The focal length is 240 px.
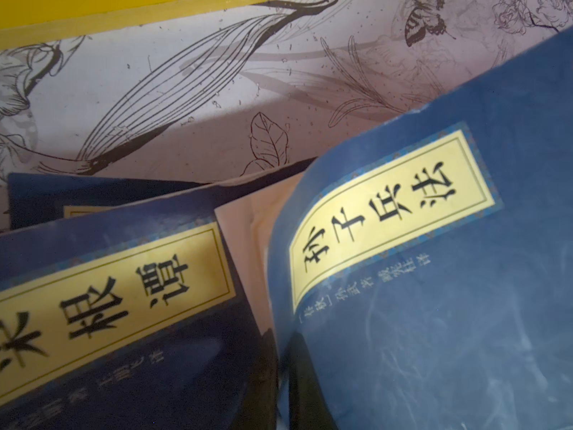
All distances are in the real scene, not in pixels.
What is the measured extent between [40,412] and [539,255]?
0.181 metres

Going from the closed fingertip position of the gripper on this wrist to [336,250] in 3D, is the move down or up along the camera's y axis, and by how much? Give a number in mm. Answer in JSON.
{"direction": "up", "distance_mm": 35}

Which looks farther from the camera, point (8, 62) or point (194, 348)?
point (8, 62)

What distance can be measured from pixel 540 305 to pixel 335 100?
0.167 metres

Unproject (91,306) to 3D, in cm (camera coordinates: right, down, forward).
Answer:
(-6.3, 2.8, 7.7)

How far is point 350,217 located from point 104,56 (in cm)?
17.7

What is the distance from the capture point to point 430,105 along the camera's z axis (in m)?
0.100

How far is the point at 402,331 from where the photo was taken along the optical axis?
0.337ft

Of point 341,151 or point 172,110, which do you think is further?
point 172,110

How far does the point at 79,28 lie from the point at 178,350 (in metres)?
0.183

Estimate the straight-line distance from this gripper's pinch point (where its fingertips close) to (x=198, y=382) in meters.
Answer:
0.032

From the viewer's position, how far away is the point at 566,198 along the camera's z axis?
9.6 cm

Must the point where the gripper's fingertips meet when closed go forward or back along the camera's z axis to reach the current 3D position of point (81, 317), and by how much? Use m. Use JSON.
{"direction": "back", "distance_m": 0.019}

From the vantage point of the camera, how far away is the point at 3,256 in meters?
0.065

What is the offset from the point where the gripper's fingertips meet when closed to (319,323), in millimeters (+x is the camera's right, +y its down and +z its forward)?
(16, -7, 5)

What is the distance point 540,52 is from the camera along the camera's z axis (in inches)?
4.04

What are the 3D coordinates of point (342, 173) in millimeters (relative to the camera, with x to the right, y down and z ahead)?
(23, -16, 98)

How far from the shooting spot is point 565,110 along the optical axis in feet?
0.315

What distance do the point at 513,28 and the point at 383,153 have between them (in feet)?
1.105

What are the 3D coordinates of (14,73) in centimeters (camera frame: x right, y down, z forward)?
(-15.6, -7.6, 13.3)

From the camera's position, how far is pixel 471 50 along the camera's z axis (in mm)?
253

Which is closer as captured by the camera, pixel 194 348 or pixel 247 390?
pixel 247 390

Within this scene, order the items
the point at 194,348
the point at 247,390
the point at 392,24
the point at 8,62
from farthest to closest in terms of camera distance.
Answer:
the point at 392,24, the point at 8,62, the point at 194,348, the point at 247,390

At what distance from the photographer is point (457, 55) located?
24.6 cm

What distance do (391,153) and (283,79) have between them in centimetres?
12.3

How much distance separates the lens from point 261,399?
63 mm

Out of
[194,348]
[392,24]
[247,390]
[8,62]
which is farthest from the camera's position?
[392,24]
